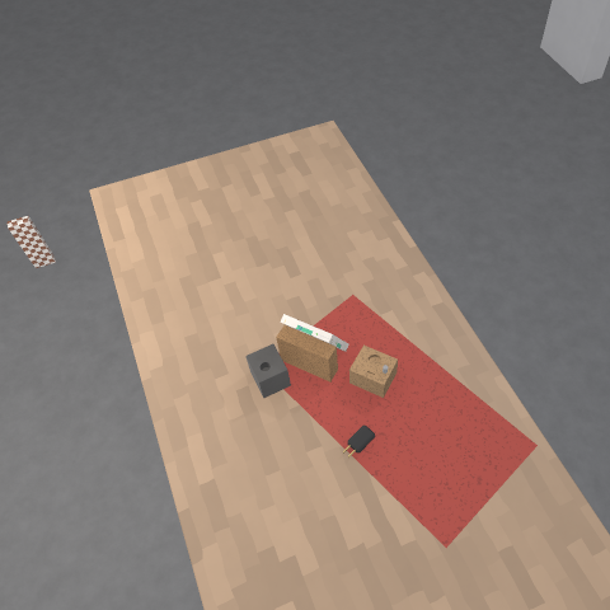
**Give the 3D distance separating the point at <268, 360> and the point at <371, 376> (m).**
0.20

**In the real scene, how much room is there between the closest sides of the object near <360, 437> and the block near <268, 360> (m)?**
0.16

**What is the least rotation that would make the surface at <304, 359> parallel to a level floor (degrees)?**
90

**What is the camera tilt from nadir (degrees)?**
36

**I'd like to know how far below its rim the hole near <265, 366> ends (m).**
0.02

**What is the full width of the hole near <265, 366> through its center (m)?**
0.02

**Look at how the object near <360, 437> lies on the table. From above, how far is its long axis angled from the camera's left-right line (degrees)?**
44

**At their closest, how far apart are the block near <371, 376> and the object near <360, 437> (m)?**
0.07

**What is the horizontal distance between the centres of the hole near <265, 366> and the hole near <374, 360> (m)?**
0.21

